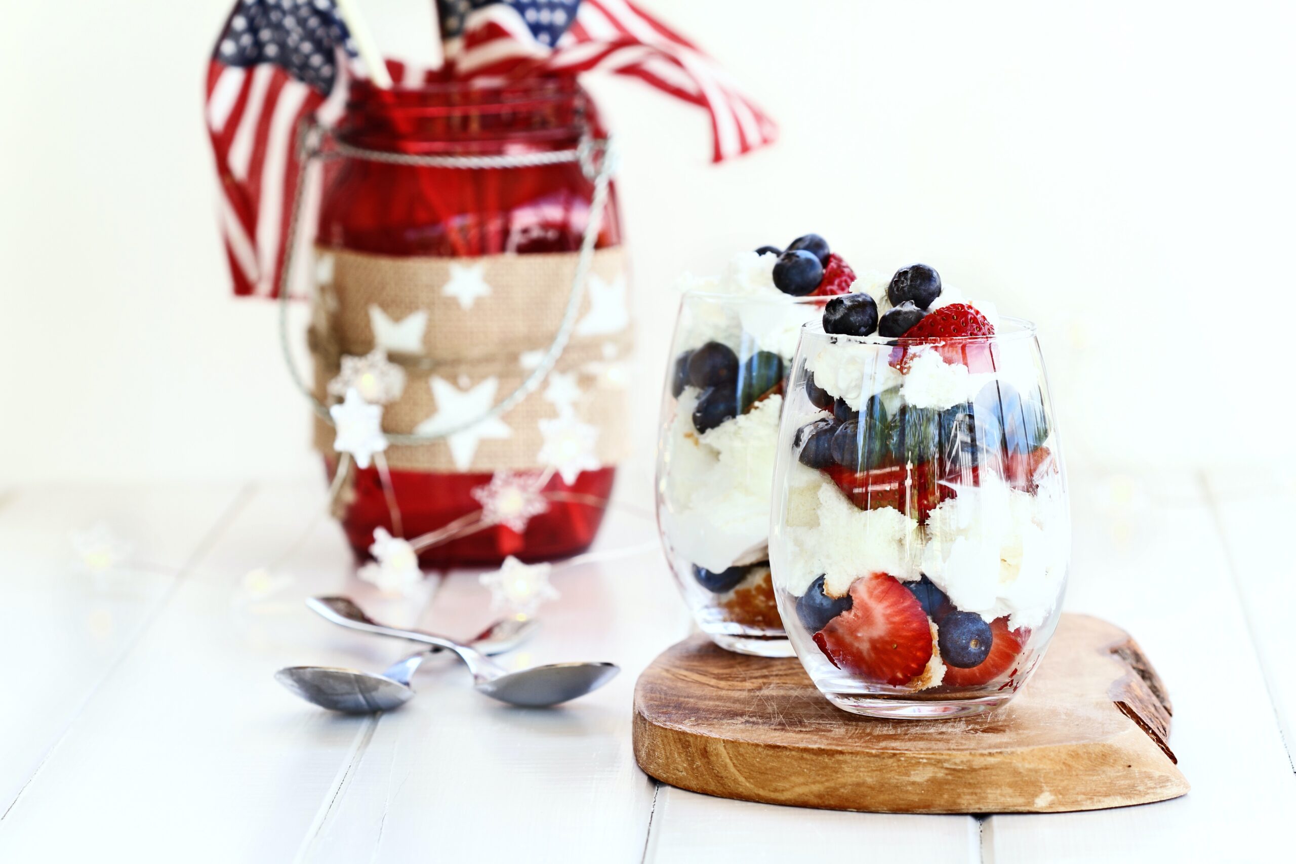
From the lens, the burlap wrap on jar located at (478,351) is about 79.0 cm away.
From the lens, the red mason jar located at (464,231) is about 78.7 cm away.
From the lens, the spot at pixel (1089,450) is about 98.5 cm away.
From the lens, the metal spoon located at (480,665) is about 68.0 cm away.
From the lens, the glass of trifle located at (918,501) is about 57.3 cm away.
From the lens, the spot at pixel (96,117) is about 97.6 cm away.
